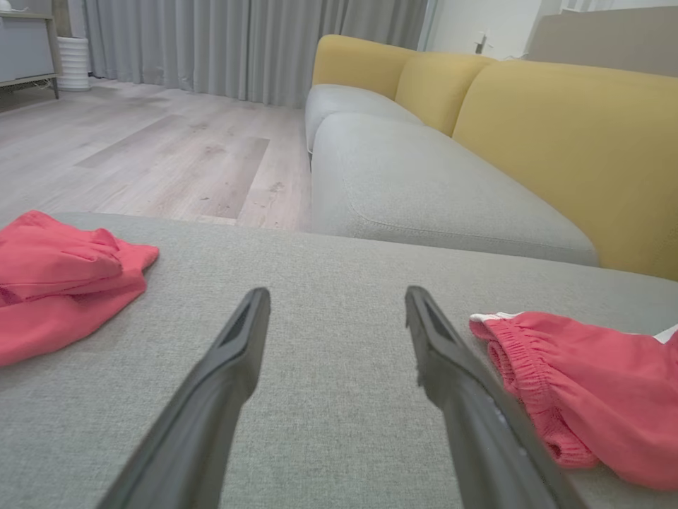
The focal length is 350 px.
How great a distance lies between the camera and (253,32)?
3.187m

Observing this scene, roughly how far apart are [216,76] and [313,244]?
354.4cm

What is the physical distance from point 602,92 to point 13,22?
278.5 centimetres

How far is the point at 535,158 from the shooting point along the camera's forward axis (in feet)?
3.321

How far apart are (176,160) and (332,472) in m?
1.757

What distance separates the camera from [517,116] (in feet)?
3.743

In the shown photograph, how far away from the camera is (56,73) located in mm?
2262

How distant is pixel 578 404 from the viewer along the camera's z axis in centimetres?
20.4

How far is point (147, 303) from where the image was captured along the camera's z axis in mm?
280

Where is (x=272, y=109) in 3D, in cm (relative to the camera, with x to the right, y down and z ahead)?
(-62.1, -135.3, 326.3)

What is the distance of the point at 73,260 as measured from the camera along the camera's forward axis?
22.9 centimetres

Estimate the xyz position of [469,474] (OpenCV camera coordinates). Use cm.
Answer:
(2.5, 4.2, 6.3)

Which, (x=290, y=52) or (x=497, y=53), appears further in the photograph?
(x=290, y=52)

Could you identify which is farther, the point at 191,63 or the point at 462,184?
the point at 191,63

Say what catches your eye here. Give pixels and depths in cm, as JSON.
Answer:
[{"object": "yellow backrest", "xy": [590, 141], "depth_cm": 82.7}, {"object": "garment", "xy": [626, 395], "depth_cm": 22.1}]

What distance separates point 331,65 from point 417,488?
2.828 m

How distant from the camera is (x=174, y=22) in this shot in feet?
10.133

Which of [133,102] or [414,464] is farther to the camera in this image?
[133,102]
